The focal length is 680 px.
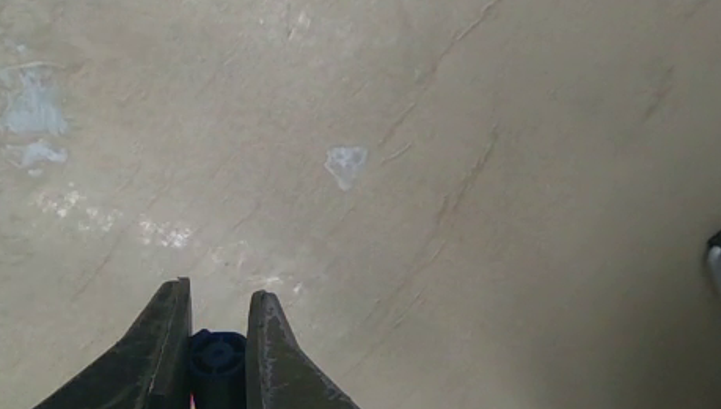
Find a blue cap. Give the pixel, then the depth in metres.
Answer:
(219, 389), 0.113 metres

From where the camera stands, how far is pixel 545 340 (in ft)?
1.049

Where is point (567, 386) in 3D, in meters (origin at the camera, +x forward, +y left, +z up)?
(0.336, -0.095, -0.085)

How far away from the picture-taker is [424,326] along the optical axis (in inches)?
11.43

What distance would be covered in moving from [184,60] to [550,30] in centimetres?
13.8

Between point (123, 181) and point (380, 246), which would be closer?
point (123, 181)

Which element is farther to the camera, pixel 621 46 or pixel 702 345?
pixel 702 345

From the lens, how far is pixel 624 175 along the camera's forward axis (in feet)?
0.993

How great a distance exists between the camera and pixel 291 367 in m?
0.098

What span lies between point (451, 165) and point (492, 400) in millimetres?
119

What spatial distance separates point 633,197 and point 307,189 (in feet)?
0.490

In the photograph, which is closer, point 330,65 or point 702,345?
point 330,65

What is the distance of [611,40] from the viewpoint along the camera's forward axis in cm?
27.6

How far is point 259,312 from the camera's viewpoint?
4.94 inches

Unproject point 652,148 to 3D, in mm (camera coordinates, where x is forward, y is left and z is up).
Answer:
(303, -121, 24)

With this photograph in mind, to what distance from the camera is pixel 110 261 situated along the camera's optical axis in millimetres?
227

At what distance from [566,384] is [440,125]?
15.2cm

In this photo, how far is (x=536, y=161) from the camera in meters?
0.283
